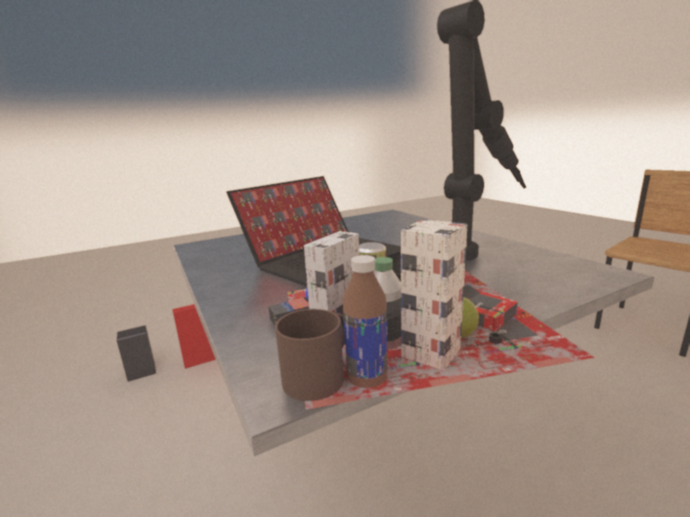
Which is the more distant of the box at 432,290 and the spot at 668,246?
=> The spot at 668,246.
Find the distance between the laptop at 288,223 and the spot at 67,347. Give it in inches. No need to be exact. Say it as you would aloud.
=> Seventy-eight inches.
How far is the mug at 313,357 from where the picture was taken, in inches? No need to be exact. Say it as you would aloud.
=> Nineteen inches.
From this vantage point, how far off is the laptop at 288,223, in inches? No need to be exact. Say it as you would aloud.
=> Forty-three inches.
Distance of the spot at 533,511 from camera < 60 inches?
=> Yes.
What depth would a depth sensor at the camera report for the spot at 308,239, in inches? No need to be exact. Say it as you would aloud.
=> Forty-four inches.
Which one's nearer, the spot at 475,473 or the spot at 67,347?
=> The spot at 475,473.
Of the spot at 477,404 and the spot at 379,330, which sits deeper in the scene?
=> The spot at 477,404.
